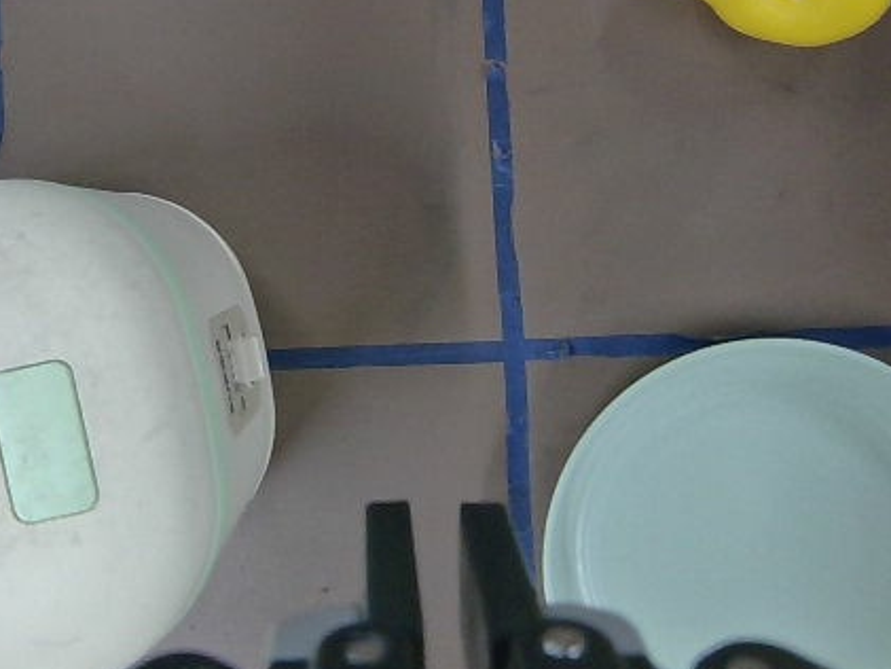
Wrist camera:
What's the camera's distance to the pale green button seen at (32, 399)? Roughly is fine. The pale green button seen at (32, 399) sits about 28cm away.
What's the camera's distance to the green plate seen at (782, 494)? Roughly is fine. The green plate seen at (782, 494) sits about 44cm away.
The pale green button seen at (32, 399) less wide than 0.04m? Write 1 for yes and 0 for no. 1
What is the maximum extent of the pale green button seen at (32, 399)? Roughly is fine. Around 4cm, longest side.
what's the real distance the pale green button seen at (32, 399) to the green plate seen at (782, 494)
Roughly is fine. 33cm
